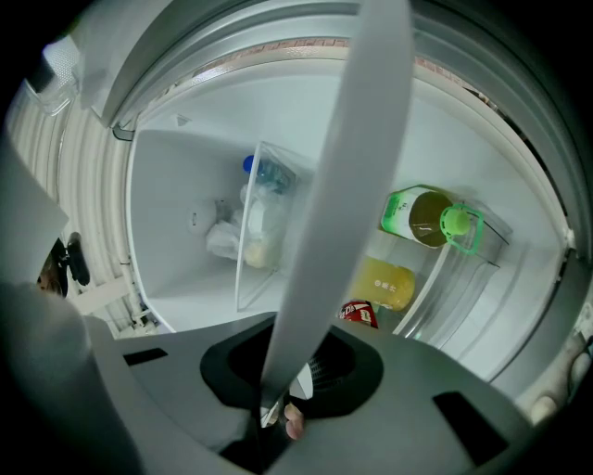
[request] Which is farther away in this picture, the spot at pixel x=407, y=184 or the spot at pixel x=272, y=215?
[reply] the spot at pixel x=272, y=215
[request] camera to the spot at pixel x=366, y=296 distance pls
[reply] roughly 0.273m
[request] I'd like the distance from the camera to the spot at pixel x=274, y=201.
[reply] roughly 0.390m
[request] depth from camera for the spot at pixel x=167, y=210
[reply] roughly 0.280m
[request] How far is the spot at pixel x=274, y=201 to the spot at pixel x=167, y=210?
[reply] roughly 0.292m
